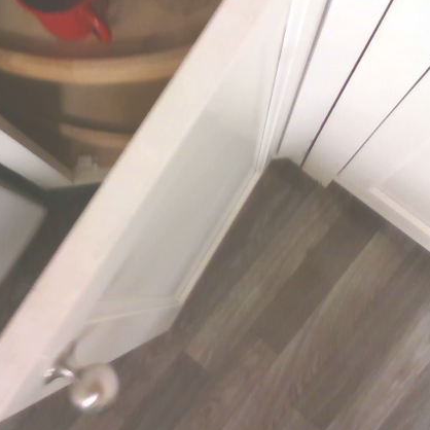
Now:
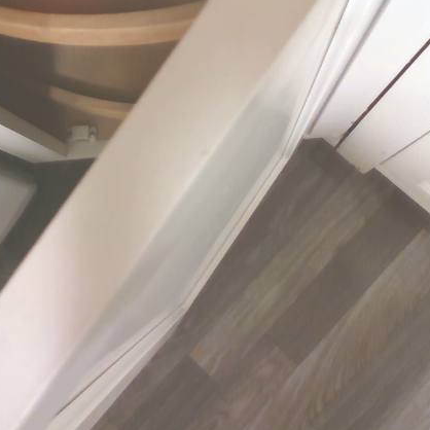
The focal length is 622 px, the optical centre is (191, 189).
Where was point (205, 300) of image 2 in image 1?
[196, 302]
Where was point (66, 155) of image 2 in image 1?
[73, 181]
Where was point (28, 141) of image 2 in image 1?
[46, 166]
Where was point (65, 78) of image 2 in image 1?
[71, 115]
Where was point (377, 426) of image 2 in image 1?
[350, 403]
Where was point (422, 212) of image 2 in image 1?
[376, 217]
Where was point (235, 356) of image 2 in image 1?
[224, 349]
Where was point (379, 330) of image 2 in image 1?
[346, 319]
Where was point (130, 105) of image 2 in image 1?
[127, 135]
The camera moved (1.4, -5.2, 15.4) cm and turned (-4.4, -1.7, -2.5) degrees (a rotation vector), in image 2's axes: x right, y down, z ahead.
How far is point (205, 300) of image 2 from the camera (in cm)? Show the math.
In image 1: (196, 302)
Lens distortion: small
Without the rotation = (196, 302) rotated by (4.4, 1.7, 2.5) degrees = (210, 254)
Disparity in y = 254 - 300 = -46 px
Pixels from centre = 254 - 189 = 65 px
Depth = (focal length * move down - pixels from centre * move ahead) / disparity = (622 * (-5.2) - 65 * 15.4) / (-46) = (-3234.4 - 1001) / (-46) = -4235.4 / (-46) = 92.1 cm
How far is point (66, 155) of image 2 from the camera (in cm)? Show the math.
In image 1: (73, 181)
Lens distortion: small
Without the rotation = (73, 181) rotated by (4.4, 1.7, 2.5) degrees = (93, 129)
Disparity in x = 93 - 66 = 27 px
Pixels from centre = 93 - 191 = -98 px
Depth = (focal length * move right - pixels from centre * move ahead) / disparity = (622 * 1.4 - (-98) * 15.4) / 27 = (870.8 - (-1509.2)) / 27 = 2380 / 27 = 88.1 cm
